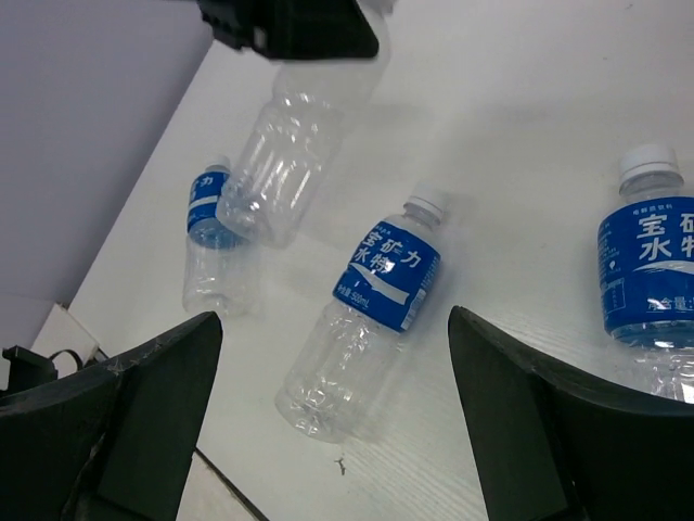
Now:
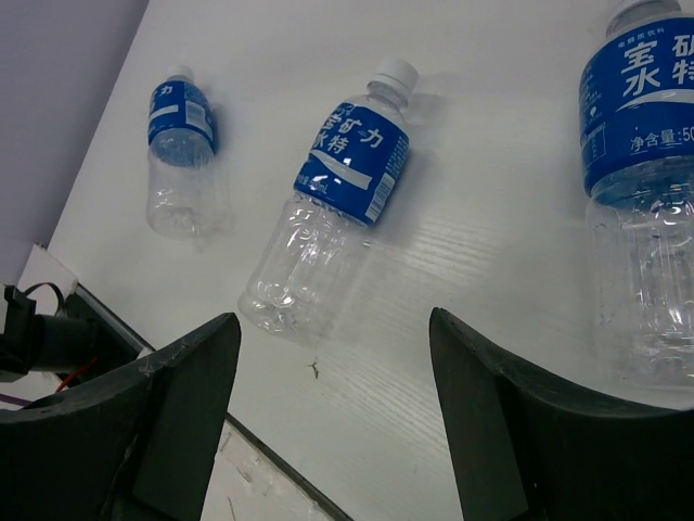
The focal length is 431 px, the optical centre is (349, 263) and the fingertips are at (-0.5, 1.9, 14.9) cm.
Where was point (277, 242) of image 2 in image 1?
[312, 342]
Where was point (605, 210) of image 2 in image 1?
[624, 344]
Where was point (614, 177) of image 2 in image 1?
[633, 327]
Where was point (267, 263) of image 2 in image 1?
[304, 362]
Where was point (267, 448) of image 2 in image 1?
out of view
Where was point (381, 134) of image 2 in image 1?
[419, 255]
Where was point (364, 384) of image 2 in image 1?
[391, 486]
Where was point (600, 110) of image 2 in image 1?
[618, 265]
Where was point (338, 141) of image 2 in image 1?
[380, 259]
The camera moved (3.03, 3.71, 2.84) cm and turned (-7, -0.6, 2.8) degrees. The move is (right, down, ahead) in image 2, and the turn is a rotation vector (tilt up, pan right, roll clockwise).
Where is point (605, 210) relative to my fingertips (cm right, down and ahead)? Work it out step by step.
Match in image 1: (624, 344)
Lens distortion: small
With the camera's turn undone = (624, 344) rotated by (7, 0.6, -2.8) degrees = (629, 277)
Shift in y = 277 - 210 = 67 px
Pixels from centre = 277 - 263 = 14 px
Depth = (focal length · move down - pixels from centre · move ahead) / shift = (431 · 3.71 - 14 · 2.84) / 67 = (1599.01 - 39.76) / 67 = 1559.25 / 67 = 23.3 cm
Right of the camera ≈ 14.1 cm
Down from the camera ≈ -2.9 cm
Offset = (right, down, depth) - fingertips = (14.1, -2.9, 23.3) - (-0.5, 1.9, 14.9) = (14.6, -4.8, 8.4) cm
Between the fingers? no
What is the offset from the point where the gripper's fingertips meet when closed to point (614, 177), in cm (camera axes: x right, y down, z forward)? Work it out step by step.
Match in image 1: (633, 327)
Lens distortion: small
With the camera's turn undone = (633, 327) rotated by (7, 0.6, -2.8) degrees = (639, 260)
Shift in y = 260 - 177 = 83 px
Pixels from centre = 260 - 263 = -3 px
Depth = (focal length · move down - pixels from centre · move ahead) / shift = (431 · 3.71 - (-3) · 2.84) / 83 = (1599.01 - (-8.52)) / 83 = 1607.53 / 83 = 19.4 cm
Right of the camera ≈ 12.1 cm
Down from the camera ≈ -3.9 cm
Offset = (right, down, depth) - fingertips = (12.1, -3.9, 19.4) - (-0.5, 1.9, 14.9) = (12.6, -5.8, 4.5) cm
Between the fingers? no
